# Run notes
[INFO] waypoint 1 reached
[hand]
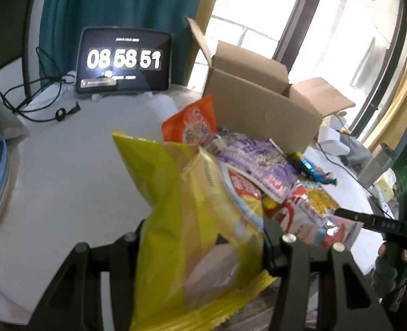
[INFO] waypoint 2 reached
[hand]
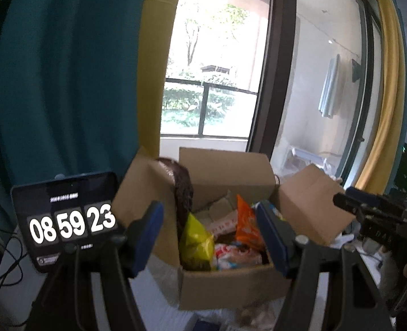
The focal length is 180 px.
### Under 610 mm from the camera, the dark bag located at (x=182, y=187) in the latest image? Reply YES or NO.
YES

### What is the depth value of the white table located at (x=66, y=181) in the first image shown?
184 mm or so.

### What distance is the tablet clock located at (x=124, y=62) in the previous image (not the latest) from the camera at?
Around 337 mm.

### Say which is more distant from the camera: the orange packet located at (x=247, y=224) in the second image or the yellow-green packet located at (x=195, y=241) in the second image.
I think the orange packet.

